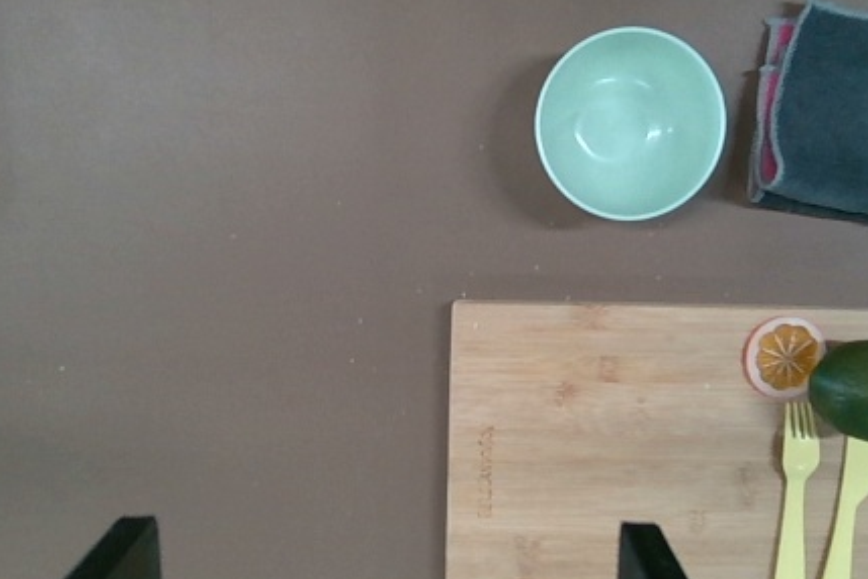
Quick sanity check: is the wooden cutting board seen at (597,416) closer than 76 centimeters to the end effector tips? Return a boolean.
Answer:
True
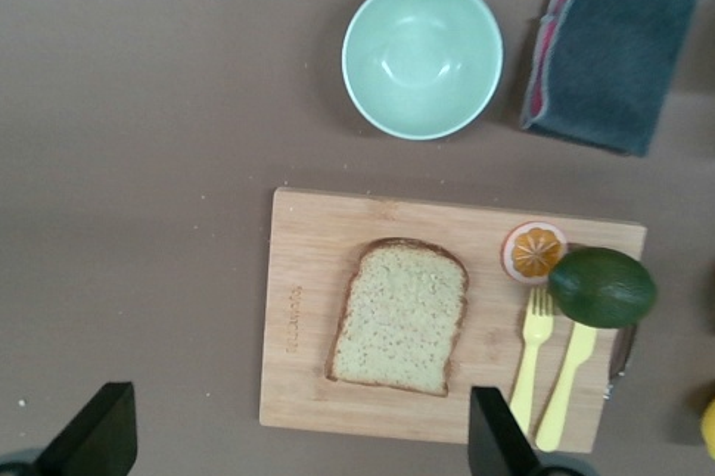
Quick sanity check: is the orange slice closer than 90 centimeters to the end effector tips? Return a boolean.
Answer:
True
